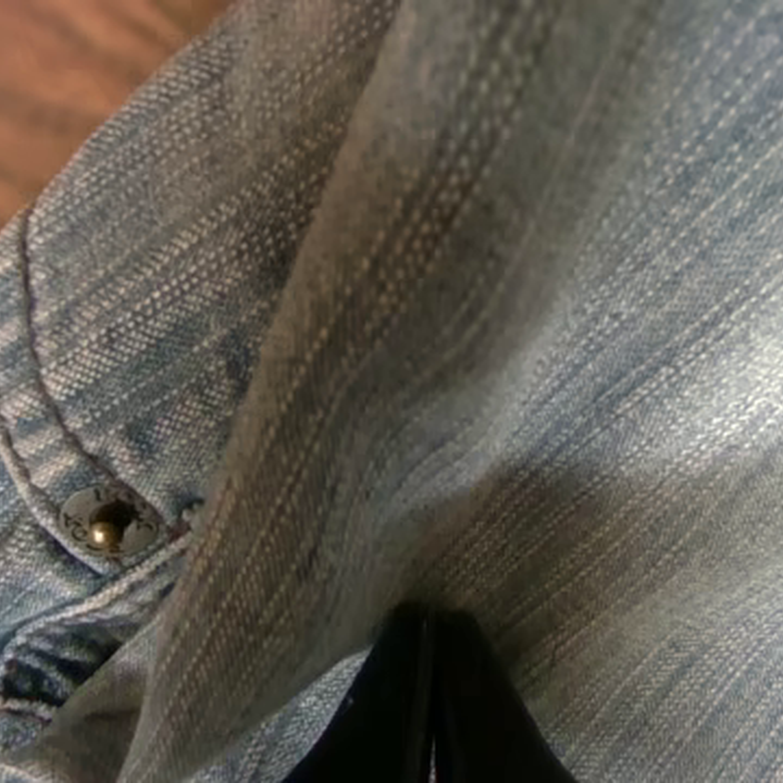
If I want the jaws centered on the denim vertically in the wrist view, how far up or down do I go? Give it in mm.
up: 43 mm
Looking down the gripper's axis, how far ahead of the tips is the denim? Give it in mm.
roughly 10 mm
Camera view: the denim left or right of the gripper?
right
